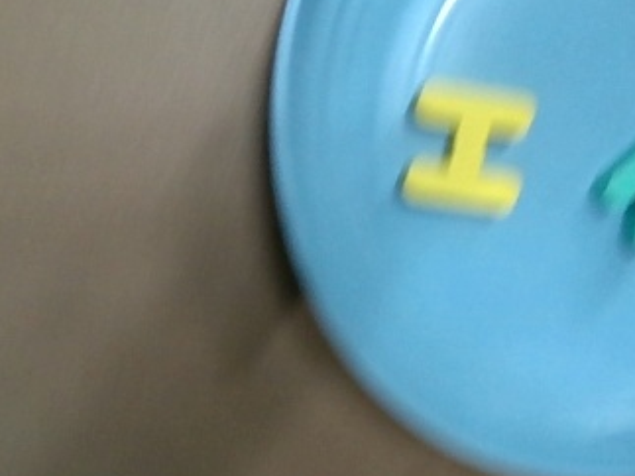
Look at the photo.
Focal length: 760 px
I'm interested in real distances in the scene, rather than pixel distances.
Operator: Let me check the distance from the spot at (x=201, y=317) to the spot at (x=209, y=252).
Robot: 1.8 centimeters
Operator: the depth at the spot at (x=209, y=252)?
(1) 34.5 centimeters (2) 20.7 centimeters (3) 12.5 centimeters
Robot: 2
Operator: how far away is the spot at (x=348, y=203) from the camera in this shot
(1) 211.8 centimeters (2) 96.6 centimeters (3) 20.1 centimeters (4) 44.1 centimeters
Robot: 3
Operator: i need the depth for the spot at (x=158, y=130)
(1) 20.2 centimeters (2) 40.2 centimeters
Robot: 1
